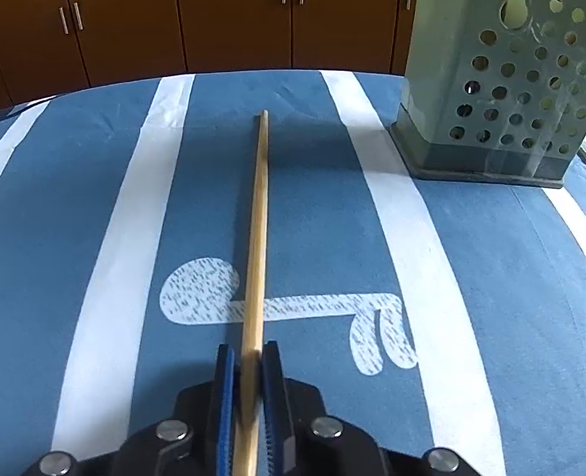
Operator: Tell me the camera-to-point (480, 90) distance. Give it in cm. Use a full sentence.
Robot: From where the picture was taken, point (480, 90) is about 16.2 cm away.
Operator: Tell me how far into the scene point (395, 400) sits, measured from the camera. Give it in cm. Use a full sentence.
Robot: Along the camera's viewing axis, point (395, 400) is 11.6 cm out.
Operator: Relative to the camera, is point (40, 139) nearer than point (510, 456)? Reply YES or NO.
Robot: NO
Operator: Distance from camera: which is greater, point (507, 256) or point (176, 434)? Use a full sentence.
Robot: Checking point (507, 256) against point (176, 434), the farther from the camera turns out to be point (507, 256).
